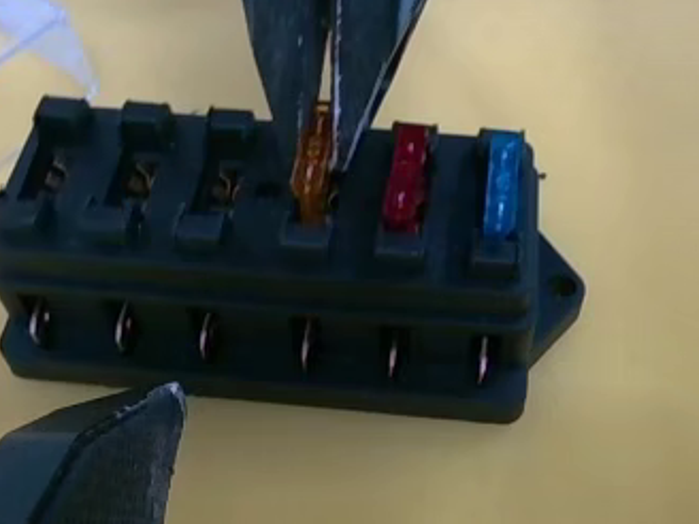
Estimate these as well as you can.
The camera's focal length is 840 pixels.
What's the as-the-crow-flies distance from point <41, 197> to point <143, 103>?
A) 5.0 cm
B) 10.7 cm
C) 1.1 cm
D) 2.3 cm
D
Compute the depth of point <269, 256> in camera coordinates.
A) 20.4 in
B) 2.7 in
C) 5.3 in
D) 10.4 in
C
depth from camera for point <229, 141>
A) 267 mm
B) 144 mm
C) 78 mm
B
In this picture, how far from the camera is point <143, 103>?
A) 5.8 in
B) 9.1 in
A
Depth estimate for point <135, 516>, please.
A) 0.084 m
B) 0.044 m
A
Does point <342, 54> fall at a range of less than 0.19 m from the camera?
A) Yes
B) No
A
